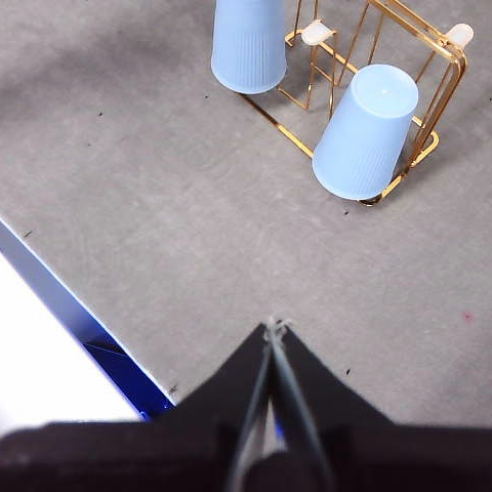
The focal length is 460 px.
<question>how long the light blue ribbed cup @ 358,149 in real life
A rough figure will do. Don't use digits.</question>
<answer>twelve centimetres</answer>
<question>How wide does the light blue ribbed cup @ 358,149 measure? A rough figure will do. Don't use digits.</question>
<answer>seven centimetres</answer>
